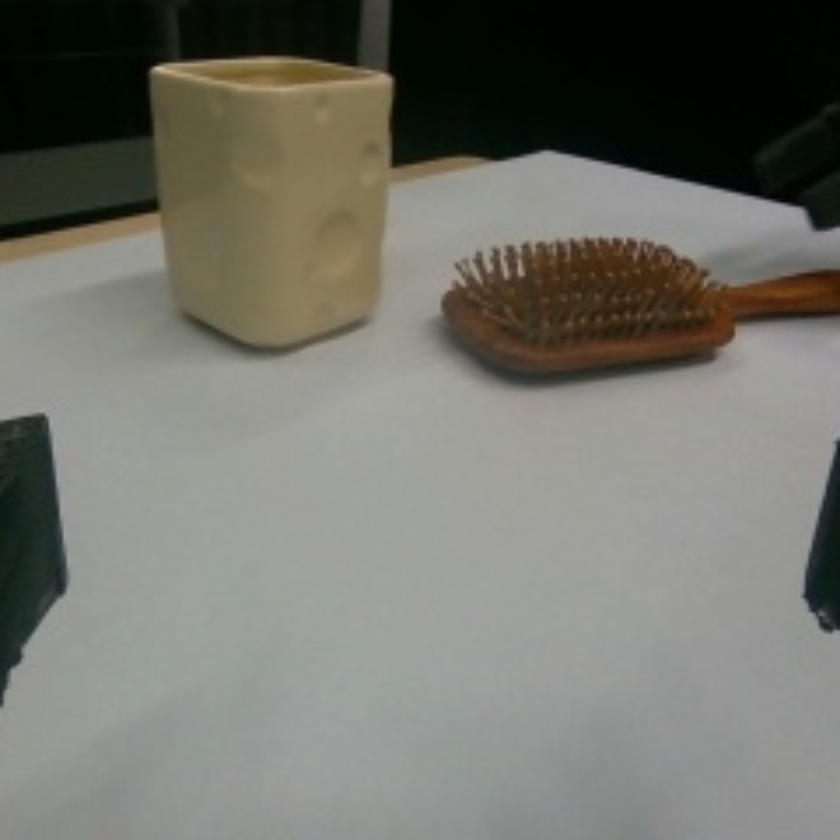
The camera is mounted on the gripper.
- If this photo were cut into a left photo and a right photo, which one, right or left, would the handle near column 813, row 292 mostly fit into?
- right
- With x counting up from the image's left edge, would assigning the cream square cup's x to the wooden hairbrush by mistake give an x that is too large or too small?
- too small
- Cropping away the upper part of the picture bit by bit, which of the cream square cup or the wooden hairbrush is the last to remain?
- the wooden hairbrush
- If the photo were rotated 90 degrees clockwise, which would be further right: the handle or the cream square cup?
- the cream square cup
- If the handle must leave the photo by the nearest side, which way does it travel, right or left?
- right
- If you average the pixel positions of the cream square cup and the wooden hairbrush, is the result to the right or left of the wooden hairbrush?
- left
